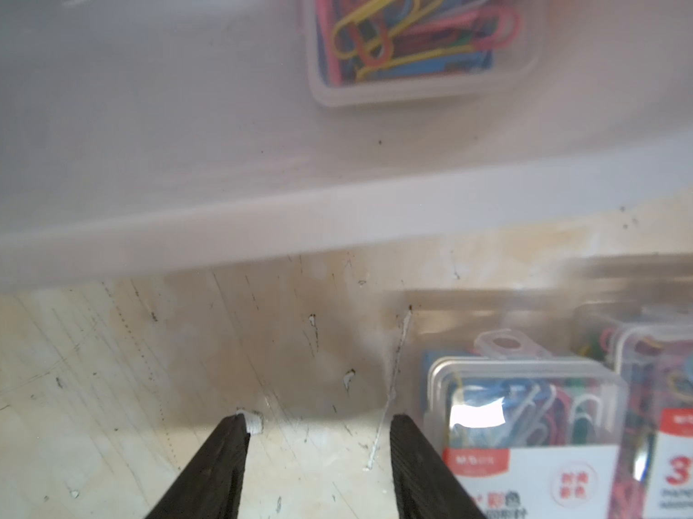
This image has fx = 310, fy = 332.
Which side would I find the end case at column 525, row 424 on relative to my fingers, left or right? Tell me briefly. -> Right, as far as I can tell.
